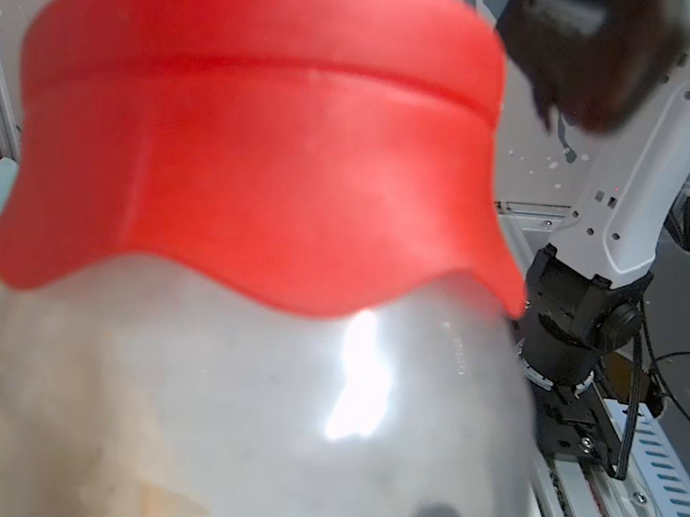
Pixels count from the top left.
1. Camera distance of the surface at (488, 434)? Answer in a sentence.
The camera is 7.0 cm from the surface at (488, 434).
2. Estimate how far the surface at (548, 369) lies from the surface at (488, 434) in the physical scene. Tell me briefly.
Just about 53.6 cm.
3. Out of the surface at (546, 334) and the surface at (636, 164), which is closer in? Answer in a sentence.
The surface at (636, 164) is closest.
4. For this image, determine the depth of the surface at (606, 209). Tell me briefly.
Maybe 47.4 cm.
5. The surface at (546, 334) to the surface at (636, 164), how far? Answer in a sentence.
That's roughly 17.7 cm.
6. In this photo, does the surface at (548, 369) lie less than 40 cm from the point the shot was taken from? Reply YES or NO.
NO
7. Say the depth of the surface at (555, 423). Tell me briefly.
Around 55.9 cm.
